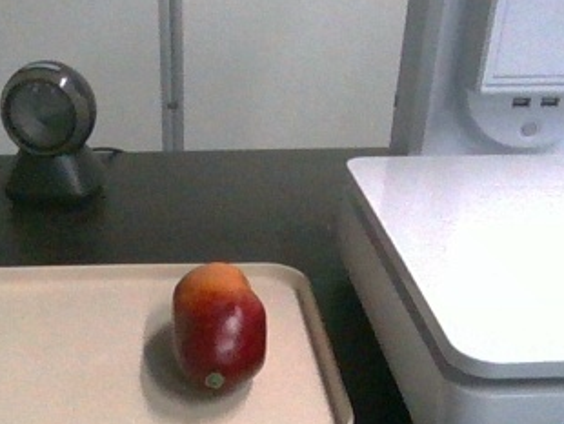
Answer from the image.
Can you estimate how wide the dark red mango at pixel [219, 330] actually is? 5.6 centimeters
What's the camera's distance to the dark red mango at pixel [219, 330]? 43.4 centimeters
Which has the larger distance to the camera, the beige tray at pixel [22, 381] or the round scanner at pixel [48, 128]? the round scanner
